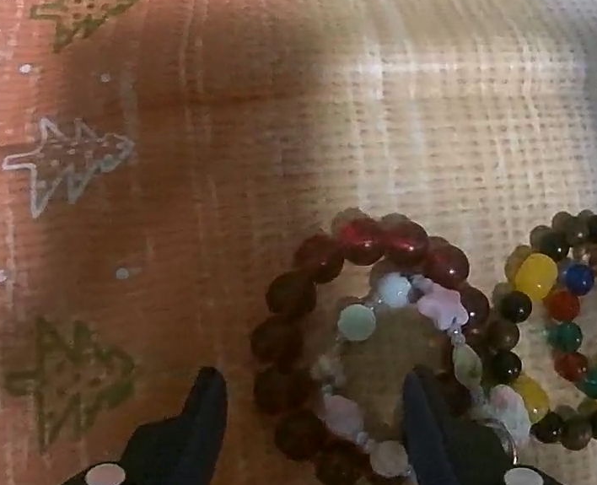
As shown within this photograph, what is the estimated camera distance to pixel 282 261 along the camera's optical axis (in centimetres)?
14.6

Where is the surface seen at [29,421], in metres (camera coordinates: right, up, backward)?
(-0.077, -0.050, -0.127)

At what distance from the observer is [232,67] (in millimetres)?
160

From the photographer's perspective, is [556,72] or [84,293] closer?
[84,293]

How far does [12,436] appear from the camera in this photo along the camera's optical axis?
0.411 ft

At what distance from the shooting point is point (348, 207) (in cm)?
15.0

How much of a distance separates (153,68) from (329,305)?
94mm

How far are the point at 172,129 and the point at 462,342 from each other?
4.14 inches

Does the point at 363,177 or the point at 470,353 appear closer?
the point at 470,353

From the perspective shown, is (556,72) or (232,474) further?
(556,72)

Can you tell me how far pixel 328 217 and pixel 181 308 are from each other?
4.9cm

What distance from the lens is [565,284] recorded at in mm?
145

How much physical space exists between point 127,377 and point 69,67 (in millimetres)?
104

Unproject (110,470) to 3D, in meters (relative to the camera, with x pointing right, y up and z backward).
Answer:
(-0.032, -0.038, -0.078)

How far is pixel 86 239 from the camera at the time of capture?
0.14 metres

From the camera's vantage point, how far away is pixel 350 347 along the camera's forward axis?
0.462ft

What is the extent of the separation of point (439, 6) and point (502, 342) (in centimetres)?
11.8

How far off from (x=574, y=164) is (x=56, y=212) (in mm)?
166

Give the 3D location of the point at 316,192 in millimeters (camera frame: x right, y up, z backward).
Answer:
(5, 15, -151)

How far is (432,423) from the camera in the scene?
9.1cm

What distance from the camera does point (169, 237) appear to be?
0.477 ft
